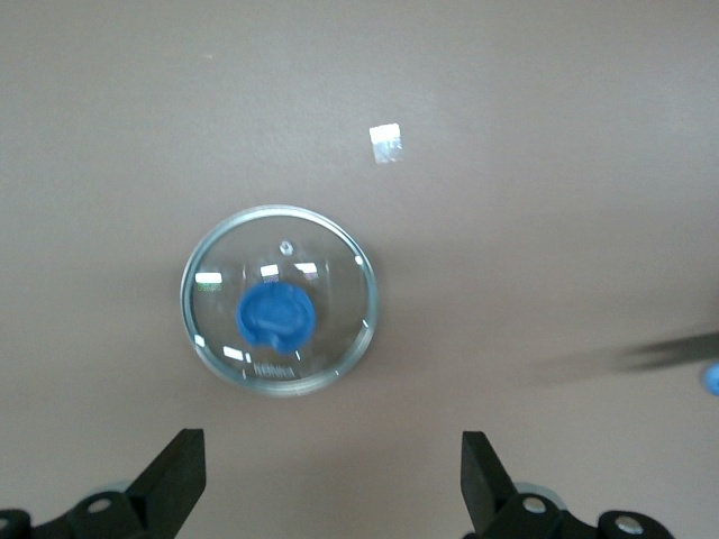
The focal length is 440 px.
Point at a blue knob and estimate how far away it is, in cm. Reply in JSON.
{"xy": [275, 317], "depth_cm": 34.6}
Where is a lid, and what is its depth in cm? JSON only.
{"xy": [278, 292], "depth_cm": 34.8}
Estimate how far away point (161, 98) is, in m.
0.349
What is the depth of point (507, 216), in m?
0.401
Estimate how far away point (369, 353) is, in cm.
41.0
